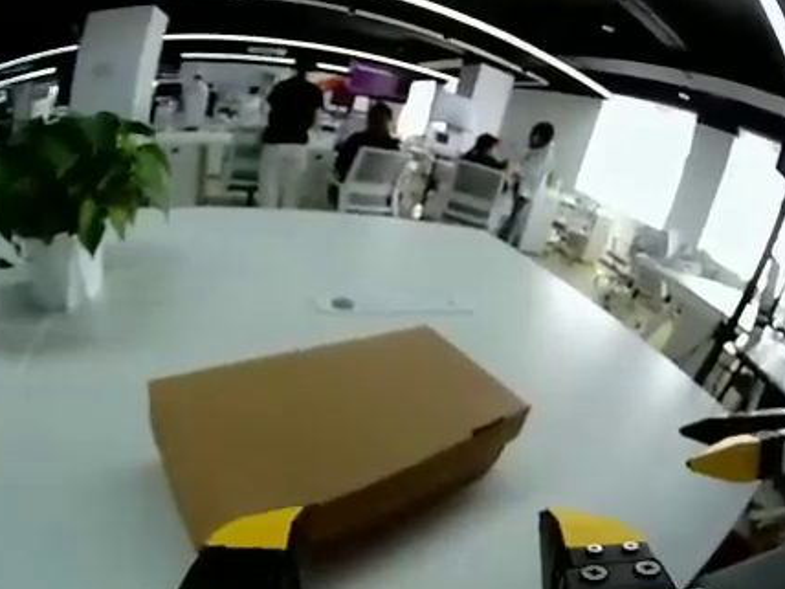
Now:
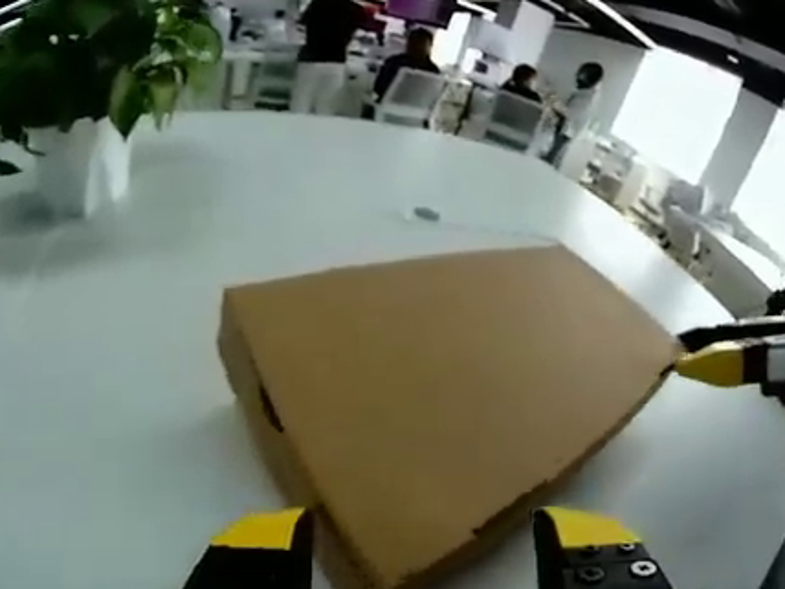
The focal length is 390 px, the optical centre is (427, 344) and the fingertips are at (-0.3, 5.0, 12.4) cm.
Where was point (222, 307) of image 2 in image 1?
[149, 394]
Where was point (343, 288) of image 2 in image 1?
[257, 377]
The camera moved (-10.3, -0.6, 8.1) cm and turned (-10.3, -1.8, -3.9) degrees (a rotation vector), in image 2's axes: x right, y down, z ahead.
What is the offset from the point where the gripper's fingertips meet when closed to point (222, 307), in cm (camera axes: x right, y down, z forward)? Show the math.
Same point in image 1: (149, 394)
Lens distortion: too large to triangulate
Estimated depth ≈ 17.7 cm
Right of the camera ≈ -10.4 cm
Down from the camera ≈ -1.9 cm
Offset = (right, down, depth) − fingertips = (-10.4, -1.9, 17.7) − (-0.3, 5.0, 12.4) = (-10.1, -6.9, 5.3) cm
Would closing now pinch that exact spot? no
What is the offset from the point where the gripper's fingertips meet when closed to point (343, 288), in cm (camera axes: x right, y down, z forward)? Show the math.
Same point in image 1: (257, 377)
Lens distortion: too large to triangulate
Estimated depth ≈ 19.9 cm
Right of the camera = (x − centre x) × depth ÷ focal length = (343 − 427) × 19.9 ÷ 390 = -4.3 cm
Down from the camera = (y − centre y) × depth ÷ focal length = (288 − 344) × 19.9 ÷ 390 = -2.9 cm
Offset = (right, down, depth) − fingertips = (-4.3, -2.9, 19.9) − (-0.3, 5.0, 12.4) = (-4.0, -7.9, 7.5) cm
Would closing now pinch that exact spot? no
